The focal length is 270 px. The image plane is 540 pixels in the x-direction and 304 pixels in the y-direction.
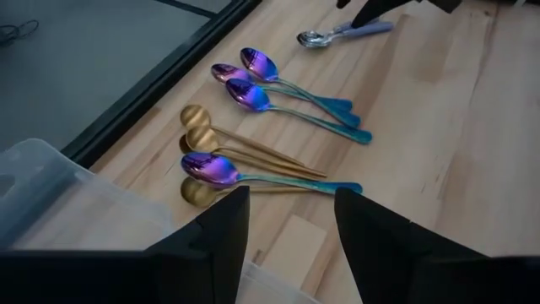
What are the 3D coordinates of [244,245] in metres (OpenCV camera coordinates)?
(-0.010, 0.031, 0.095)

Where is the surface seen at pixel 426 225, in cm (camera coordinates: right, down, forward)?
(16.2, 7.4, 28.5)

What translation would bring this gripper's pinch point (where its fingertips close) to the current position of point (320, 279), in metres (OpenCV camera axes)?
(0.037, 0.102, 0.154)

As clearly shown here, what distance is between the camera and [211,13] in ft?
6.663

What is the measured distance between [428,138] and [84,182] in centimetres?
42.9

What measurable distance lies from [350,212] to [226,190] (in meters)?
0.241

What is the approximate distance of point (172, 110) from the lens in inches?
15.35

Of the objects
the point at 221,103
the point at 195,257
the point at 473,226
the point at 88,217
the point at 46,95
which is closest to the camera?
the point at 195,257

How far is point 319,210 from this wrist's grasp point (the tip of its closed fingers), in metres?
0.199

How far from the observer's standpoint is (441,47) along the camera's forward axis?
0.427 m

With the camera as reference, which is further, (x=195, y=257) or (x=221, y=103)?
(x=221, y=103)

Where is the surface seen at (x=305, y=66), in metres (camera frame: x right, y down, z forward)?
(0.051, -0.136, 0.422)

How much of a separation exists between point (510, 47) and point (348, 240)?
51.1cm

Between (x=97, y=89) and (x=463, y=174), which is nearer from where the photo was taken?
(x=463, y=174)

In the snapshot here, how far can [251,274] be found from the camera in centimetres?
26.9

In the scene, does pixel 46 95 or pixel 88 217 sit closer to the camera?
pixel 88 217

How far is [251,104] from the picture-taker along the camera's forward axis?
0.365 m

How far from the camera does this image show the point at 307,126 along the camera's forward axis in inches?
14.23

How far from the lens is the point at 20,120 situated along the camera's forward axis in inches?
60.87

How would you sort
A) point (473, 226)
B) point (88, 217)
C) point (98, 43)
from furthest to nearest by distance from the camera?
1. point (98, 43)
2. point (88, 217)
3. point (473, 226)

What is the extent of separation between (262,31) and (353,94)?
0.204 m

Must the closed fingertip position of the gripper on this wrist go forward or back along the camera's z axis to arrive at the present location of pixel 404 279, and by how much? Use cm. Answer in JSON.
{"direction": "back", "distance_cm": 4.7}

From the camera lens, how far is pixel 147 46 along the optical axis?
1866 mm

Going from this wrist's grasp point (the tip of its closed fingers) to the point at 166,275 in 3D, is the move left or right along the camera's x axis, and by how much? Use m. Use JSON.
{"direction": "left", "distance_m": 0.025}

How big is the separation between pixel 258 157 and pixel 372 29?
30.3 cm

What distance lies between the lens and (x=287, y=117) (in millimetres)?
371

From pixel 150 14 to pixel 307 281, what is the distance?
2.361 m
